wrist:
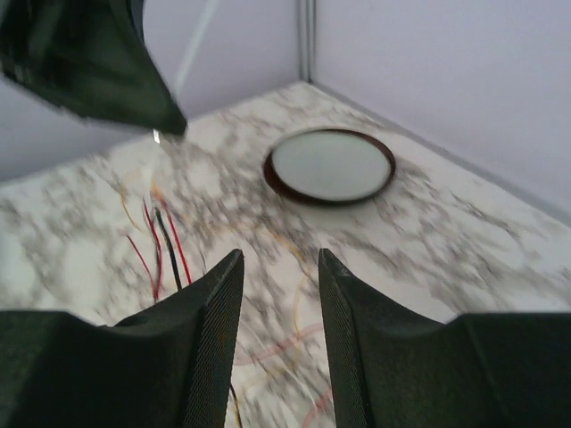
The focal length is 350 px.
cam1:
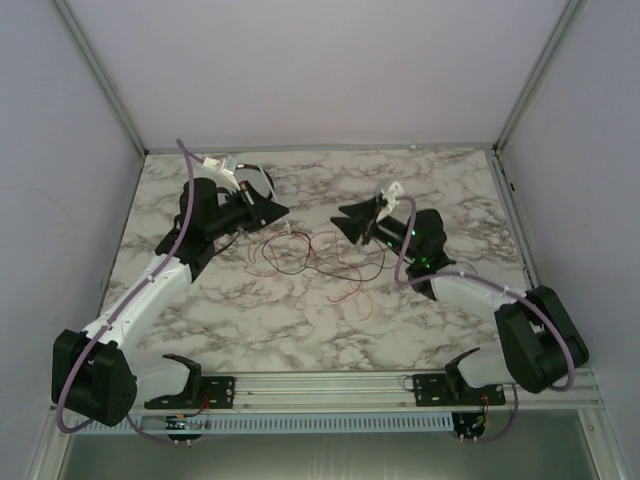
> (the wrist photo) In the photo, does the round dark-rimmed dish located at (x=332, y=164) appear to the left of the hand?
No
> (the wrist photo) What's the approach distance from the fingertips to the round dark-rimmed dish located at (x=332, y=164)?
I'd say 32.7 centimeters.
